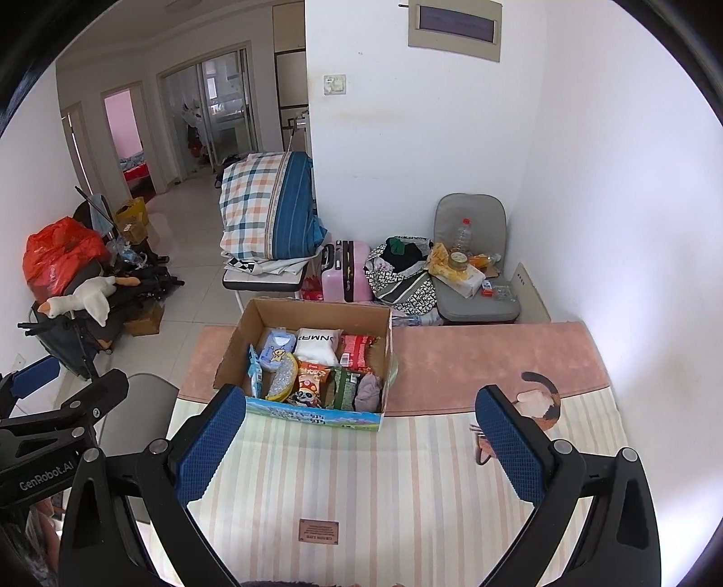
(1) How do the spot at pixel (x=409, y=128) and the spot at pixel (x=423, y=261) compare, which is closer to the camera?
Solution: spot at pixel (x=409, y=128)
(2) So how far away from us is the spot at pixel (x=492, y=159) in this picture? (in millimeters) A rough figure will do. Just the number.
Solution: 1056
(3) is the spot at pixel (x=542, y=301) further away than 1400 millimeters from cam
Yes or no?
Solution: No
